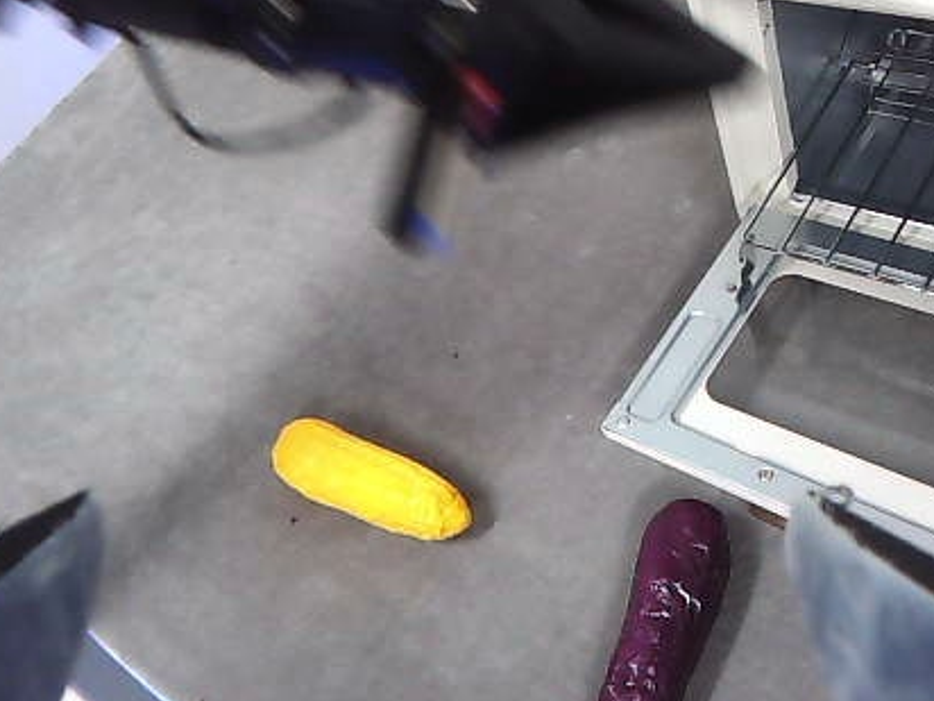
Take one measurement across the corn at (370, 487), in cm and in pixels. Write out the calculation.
Physical size: about 4.0 cm
Opposite edges: (358, 516), (387, 449)
Size in pixels = sqrt((387 - 358)^2 + (516 - 449)^2) = 73 px
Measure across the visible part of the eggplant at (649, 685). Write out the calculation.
Physical size: about 3.4 cm
Opposite edges: (605, 672), (681, 695)
Size in pixels = sqrt((681 - 605)^2 + (695 - 672)^2) = 79 px
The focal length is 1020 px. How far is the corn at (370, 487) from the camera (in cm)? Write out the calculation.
Depth = focal length * physical size / size in pixels = 1020 * 4.0 / 73 = 55.9 cm
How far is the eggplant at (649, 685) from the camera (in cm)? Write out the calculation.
Depth = focal length * physical size / size in pixels = 1020 * 3.4 / 79 = 43.9 cm
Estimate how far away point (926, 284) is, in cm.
50.5
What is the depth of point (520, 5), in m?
0.259
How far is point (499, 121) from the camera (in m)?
0.282
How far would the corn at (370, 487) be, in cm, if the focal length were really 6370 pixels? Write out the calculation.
Depth = focal length * physical size / size in pixels = 6370 * 4.0 / 73 = 349.0 cm
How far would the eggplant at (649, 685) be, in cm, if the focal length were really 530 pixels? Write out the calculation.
Depth = focal length * physical size / size in pixels = 530 * 3.4 / 79 = 22.8 cm
